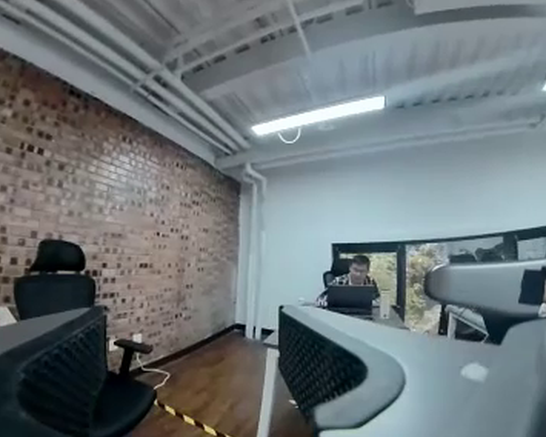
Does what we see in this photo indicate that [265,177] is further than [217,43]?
Yes

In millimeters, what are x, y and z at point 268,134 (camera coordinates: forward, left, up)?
(3258, 28, 1195)

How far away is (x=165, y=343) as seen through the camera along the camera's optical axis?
1.933 meters

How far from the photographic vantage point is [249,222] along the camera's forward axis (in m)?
3.539

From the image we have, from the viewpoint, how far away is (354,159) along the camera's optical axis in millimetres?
3234

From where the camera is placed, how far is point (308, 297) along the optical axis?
3.169 m

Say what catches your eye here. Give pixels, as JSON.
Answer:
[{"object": "striped tape", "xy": [196, 422]}]

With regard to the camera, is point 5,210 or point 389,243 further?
point 389,243

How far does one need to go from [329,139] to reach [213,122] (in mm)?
1320

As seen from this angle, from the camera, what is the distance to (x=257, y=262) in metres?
3.201

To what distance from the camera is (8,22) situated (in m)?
0.499

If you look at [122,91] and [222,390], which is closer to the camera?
[122,91]

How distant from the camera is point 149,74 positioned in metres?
1.313

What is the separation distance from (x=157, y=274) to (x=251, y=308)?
1577 mm

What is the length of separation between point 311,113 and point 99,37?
70.98 inches

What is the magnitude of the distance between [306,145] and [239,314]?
2510mm

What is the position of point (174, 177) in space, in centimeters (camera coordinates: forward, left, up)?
(216.4, 97.7, 41.4)

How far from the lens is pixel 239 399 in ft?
5.230
